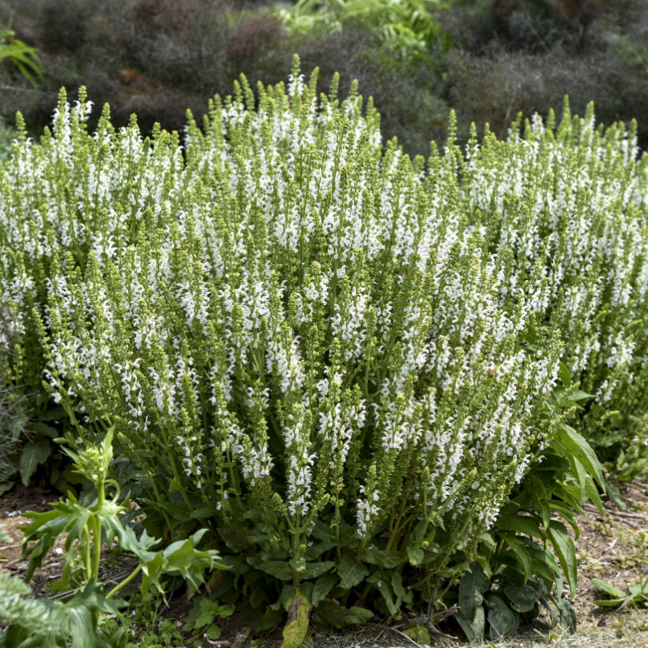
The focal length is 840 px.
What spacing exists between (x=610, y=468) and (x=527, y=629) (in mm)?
1299

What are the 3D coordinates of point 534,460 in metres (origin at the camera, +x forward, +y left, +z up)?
(2.70, -0.67, -0.44)

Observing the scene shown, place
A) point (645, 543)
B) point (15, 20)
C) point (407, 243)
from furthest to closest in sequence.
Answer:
point (15, 20) → point (645, 543) → point (407, 243)

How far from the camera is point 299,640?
244 cm

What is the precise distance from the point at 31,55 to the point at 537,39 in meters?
4.40

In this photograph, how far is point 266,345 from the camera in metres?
2.44

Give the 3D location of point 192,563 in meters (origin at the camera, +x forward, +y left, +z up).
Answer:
(1.94, 0.30, -0.54)

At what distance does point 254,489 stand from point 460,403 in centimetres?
68

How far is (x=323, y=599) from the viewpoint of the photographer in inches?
98.6

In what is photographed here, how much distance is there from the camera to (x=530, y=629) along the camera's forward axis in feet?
9.27

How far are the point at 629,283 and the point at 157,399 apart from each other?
223 cm

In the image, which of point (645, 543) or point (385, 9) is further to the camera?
point (385, 9)

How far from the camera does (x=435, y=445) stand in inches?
96.3

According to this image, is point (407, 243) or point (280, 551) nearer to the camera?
point (280, 551)

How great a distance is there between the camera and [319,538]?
249 centimetres

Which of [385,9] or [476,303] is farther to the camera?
[385,9]

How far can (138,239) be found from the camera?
2984 mm

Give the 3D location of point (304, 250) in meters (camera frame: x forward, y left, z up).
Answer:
(2.81, 0.06, 0.24)

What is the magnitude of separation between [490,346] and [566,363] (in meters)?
0.92

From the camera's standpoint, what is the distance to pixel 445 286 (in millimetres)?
2776

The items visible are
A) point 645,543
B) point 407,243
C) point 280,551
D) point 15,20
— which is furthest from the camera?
point 15,20

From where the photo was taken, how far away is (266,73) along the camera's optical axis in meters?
6.39

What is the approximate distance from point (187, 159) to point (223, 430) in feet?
6.75
